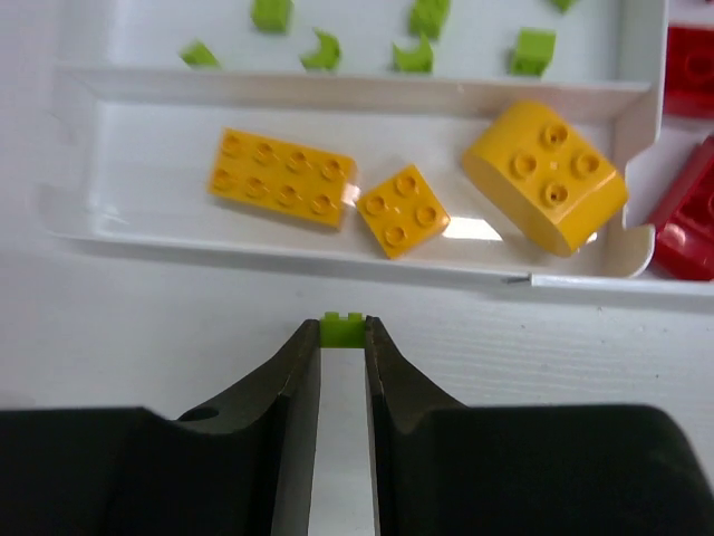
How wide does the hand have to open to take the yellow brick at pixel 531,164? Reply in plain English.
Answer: About 5.9 cm across.
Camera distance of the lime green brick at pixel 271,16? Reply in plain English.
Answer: Maybe 21.2 cm.
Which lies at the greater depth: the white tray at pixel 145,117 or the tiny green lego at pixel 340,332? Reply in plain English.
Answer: The more distant is the white tray.
